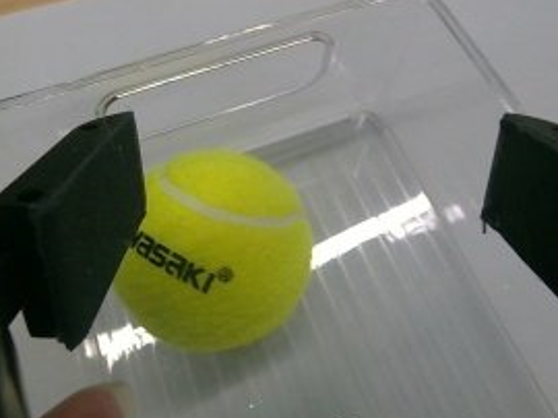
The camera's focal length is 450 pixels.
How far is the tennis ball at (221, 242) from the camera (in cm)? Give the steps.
Physical size ~ 6.3 cm
Opposite edges: (191, 348), (247, 156)
Size in pixels = sqrt((247 - 191)**2 + (348 - 156)**2) = 200 px
Depth = focal length * physical size / size in pixels = 450 * 6.3 / 200 = 14.2 cm
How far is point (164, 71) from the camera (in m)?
0.143
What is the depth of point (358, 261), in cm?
18.7
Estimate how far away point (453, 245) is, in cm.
19.3
